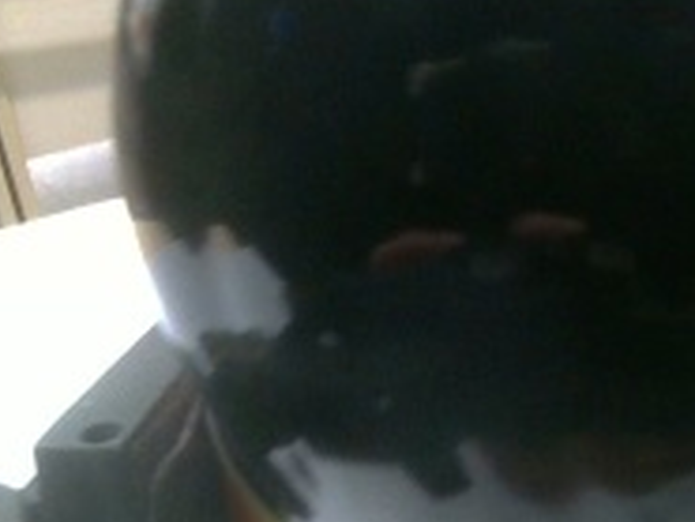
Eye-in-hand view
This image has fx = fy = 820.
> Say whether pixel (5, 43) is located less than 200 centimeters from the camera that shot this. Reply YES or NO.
YES
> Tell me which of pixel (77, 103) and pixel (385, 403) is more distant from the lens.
Pixel (77, 103)
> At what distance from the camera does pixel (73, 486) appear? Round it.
7 centimeters
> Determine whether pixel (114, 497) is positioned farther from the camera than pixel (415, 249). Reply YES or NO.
YES
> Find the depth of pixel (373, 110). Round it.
5 centimeters
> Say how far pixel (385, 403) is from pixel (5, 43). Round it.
143 centimeters
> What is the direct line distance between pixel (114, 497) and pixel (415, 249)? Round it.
4 centimeters
